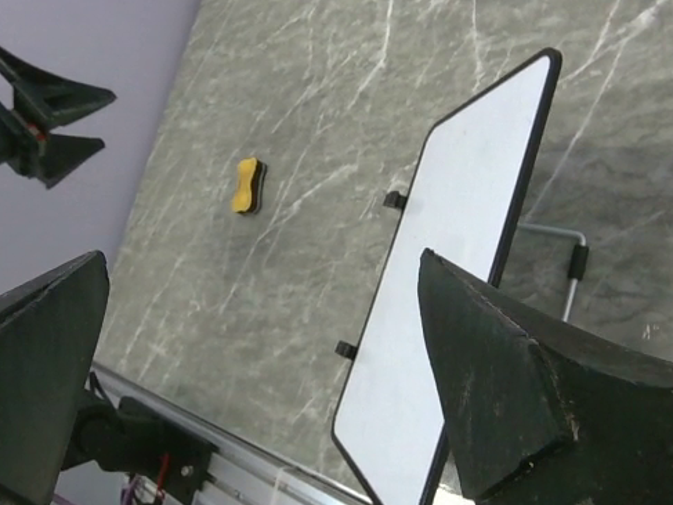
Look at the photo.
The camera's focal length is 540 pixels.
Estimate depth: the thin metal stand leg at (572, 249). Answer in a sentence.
The thin metal stand leg at (572, 249) sits about 417 mm away.
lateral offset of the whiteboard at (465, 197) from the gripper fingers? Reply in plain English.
127 mm to the right to line up with the whiteboard at (465, 197).
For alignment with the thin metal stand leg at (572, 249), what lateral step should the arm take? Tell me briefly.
Should be 231 mm to the right.
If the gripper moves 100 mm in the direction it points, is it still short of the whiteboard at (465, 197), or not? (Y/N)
Y.
